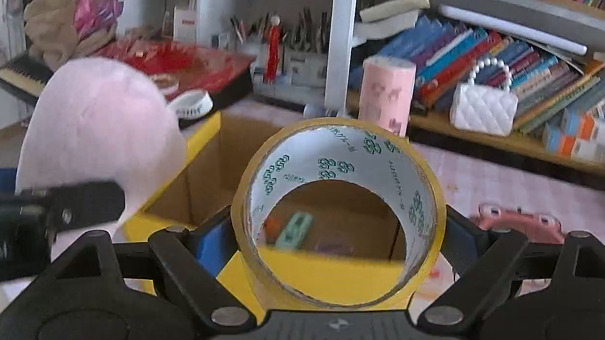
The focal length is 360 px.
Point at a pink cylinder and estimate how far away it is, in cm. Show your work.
Pixel: (388, 79)
Opposite edges: (360, 91), (411, 99)
Apparent span = √((411 − 360)² + (99 − 91)²) = 52 px
True span ≈ 8.4 cm
Distance = focal length × true span / apparent span = 360 × 8.4 / 52 = 58.2 cm
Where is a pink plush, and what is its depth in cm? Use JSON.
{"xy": [101, 120], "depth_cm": 13.2}
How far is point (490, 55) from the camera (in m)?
0.672
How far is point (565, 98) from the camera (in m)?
0.630
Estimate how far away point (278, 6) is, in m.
1.035
